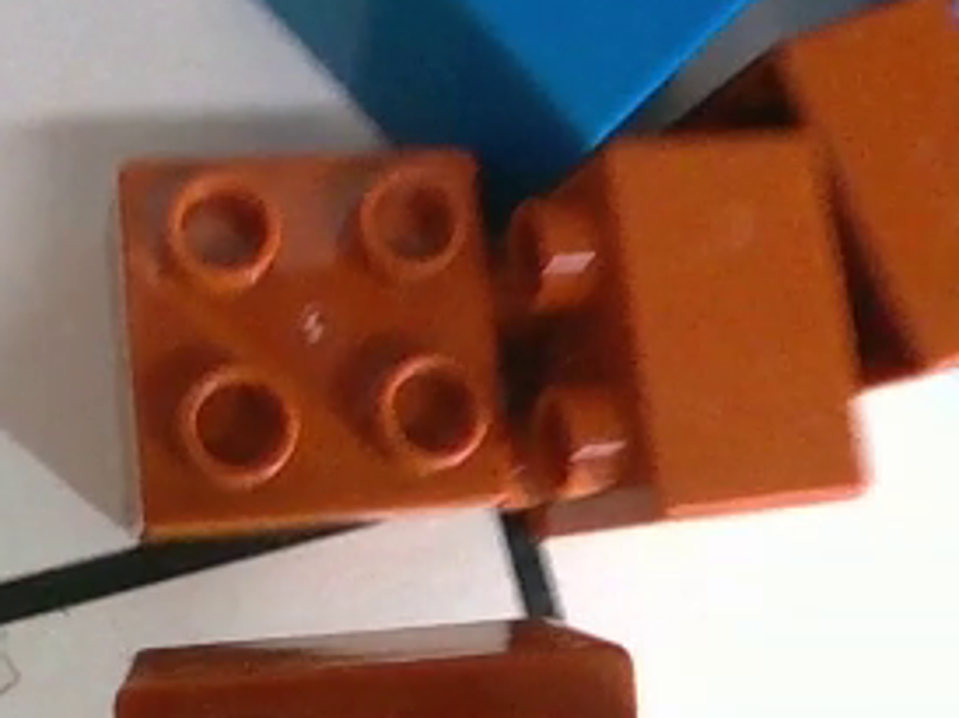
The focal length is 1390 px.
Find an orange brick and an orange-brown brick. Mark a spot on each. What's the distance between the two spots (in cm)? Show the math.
Orange brick: at (670, 281), depth ≈ 11.3 cm
Orange-brown brick: at (306, 295), depth ≈ 11.6 cm
Gap across the image ≈ 3.0 cm
Depth gap = 11.6 − 11.3 = 0.3 cm
Distance = √(gap across the image² + depth gap²) = √(3.0² + 0.3²) = 3.0 cm
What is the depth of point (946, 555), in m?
0.15
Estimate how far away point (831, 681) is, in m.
0.14
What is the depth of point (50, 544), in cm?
12.9
